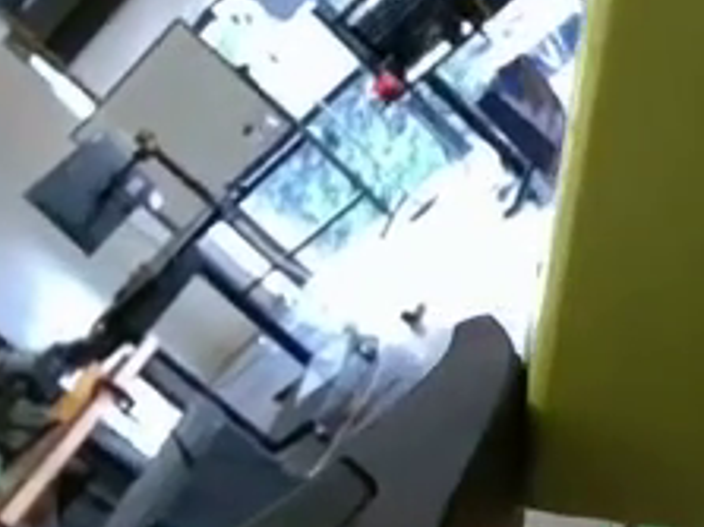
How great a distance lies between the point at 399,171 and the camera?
4.570m

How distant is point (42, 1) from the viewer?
5.195 meters

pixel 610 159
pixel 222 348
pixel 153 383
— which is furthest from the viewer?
pixel 222 348

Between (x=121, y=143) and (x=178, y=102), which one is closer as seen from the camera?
(x=121, y=143)

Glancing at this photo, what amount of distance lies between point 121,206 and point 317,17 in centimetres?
117.3

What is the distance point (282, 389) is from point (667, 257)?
15.233 ft

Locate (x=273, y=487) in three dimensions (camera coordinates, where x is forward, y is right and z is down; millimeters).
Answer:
(3653, -245, 756)

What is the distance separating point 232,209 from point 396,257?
74.5 centimetres

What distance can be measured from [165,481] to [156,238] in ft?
4.048

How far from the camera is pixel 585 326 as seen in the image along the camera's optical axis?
87 millimetres

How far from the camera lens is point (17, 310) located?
4.654m

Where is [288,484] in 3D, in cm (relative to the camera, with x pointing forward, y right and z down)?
(372.6, -19.7, 76.3)

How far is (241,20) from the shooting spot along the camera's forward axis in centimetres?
462.4

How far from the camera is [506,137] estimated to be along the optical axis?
4307 mm

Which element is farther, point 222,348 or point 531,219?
point 222,348

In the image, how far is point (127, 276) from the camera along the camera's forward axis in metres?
4.576

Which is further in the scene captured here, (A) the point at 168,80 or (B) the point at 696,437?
(A) the point at 168,80

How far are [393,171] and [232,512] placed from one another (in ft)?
5.629

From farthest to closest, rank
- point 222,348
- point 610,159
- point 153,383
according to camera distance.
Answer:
point 222,348, point 153,383, point 610,159

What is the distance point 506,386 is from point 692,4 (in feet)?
0.119

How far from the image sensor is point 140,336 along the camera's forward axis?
4070mm

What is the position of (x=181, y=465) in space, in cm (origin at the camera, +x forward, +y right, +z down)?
(352.0, -52.2, 64.4)

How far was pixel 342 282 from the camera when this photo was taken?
188.16 inches
